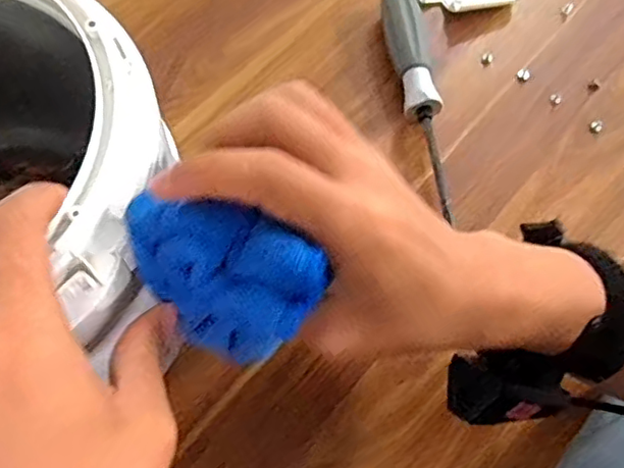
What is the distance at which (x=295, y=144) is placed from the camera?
0.221 meters

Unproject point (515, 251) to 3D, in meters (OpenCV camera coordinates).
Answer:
(0.092, 0.008, 0.283)

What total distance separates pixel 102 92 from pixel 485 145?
30.8 centimetres

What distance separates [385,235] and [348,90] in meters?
0.282

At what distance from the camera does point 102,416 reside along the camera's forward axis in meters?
0.176

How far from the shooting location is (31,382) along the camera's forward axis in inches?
6.28

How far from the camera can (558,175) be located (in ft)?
1.495

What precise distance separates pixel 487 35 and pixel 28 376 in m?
0.457

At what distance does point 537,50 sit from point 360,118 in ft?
0.540

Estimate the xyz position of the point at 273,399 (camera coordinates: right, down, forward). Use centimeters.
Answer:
(-2.4, 10.1, 37.2)

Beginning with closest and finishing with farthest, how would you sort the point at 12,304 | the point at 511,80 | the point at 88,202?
the point at 12,304 < the point at 88,202 < the point at 511,80

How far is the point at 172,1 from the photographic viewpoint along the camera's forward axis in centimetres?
52.2

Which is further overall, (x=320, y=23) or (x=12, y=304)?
(x=320, y=23)

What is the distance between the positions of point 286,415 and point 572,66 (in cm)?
35.1

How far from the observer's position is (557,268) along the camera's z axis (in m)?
0.286

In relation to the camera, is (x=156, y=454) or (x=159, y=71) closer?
(x=156, y=454)

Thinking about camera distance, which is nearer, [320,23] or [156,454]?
[156,454]

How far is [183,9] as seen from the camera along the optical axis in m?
0.517

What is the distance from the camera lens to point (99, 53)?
0.246m

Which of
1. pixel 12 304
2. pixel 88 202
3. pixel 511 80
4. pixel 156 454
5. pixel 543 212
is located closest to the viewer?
pixel 12 304

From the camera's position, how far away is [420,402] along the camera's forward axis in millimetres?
378

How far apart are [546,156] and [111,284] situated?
0.350 m

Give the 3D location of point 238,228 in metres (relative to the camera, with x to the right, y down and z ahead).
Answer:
(-0.026, -0.001, 0.212)
